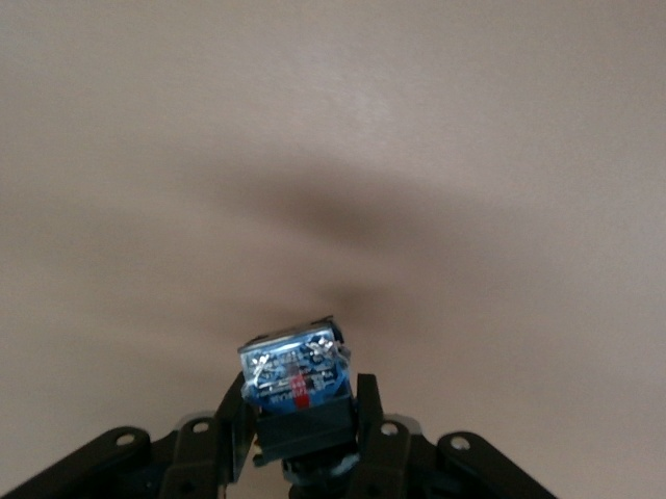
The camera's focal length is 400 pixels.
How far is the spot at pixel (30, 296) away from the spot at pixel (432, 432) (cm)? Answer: 30.3
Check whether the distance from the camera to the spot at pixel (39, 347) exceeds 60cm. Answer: No.
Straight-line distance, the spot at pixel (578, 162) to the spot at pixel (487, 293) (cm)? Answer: 9.8
